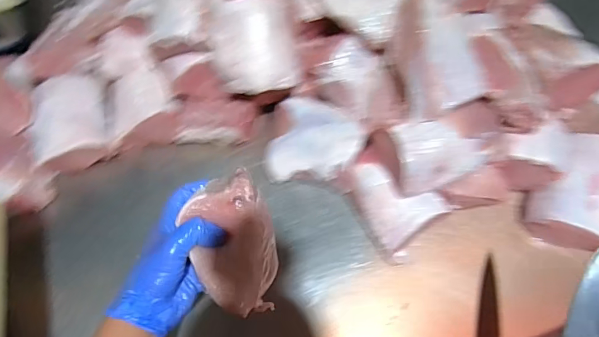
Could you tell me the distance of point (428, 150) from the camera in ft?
1.931

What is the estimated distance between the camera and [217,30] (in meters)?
0.624

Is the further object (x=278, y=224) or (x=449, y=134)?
(x=278, y=224)

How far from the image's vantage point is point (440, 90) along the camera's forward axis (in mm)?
583

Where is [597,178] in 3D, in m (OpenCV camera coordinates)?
(0.424, 0.014, 0.610)

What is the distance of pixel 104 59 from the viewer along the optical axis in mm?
792

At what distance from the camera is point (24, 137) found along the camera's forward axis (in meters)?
0.717

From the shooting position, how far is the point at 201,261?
38.6cm

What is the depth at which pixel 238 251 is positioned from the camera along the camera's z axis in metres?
0.390

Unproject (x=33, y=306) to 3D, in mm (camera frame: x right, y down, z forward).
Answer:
(-389, 201, 628)

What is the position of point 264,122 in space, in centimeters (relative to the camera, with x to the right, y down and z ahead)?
(-6.1, -8.0, 74.3)

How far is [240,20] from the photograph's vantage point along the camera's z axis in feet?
2.010

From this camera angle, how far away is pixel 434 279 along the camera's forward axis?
60.8cm

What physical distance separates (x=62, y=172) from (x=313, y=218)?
0.427m

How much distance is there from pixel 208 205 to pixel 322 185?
0.987 ft

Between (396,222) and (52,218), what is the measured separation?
1.788 ft

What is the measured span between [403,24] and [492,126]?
19.9 cm

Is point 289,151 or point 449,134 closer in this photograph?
point 449,134

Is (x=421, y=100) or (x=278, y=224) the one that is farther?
(x=278, y=224)

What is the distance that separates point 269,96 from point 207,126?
11.3 centimetres

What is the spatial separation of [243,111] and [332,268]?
0.283m
